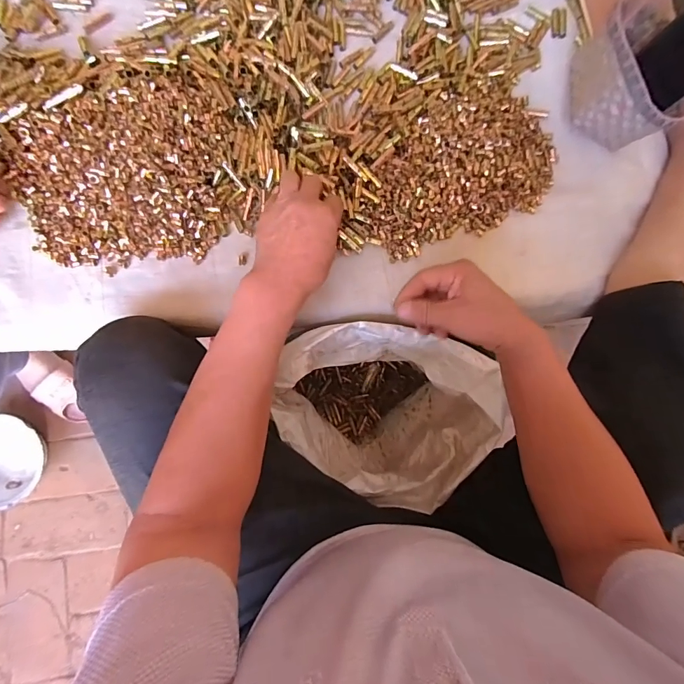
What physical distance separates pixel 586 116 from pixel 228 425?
1.848 ft

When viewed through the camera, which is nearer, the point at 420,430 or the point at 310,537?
the point at 310,537

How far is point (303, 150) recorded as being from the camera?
0.481 m

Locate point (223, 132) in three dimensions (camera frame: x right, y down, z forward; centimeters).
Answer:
(-14.2, -25.1, 47.4)

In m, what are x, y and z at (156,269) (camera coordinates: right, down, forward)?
(-0.221, -0.087, 0.472)

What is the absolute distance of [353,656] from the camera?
24.8 centimetres

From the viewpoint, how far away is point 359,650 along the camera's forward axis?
0.253m

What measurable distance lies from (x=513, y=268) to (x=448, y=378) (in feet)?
0.556

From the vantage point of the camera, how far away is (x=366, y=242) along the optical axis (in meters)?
0.496

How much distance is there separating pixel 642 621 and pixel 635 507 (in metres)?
0.115

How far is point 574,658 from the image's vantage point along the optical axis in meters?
0.245

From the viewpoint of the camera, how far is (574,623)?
275 millimetres

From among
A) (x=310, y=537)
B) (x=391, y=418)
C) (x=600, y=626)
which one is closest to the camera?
(x=600, y=626)

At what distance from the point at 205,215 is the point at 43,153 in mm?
206

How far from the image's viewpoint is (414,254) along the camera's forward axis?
20.21 inches

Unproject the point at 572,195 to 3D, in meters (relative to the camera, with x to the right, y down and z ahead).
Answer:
(0.308, -0.196, 0.529)

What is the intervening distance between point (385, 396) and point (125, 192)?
60.2 cm

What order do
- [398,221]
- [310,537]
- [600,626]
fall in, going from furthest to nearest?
[398,221]
[310,537]
[600,626]

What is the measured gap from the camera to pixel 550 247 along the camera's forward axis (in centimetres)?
52.7

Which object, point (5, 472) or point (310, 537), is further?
point (5, 472)

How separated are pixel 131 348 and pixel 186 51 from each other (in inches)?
16.27

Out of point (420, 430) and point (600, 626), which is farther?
point (420, 430)

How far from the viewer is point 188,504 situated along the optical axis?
0.302 meters
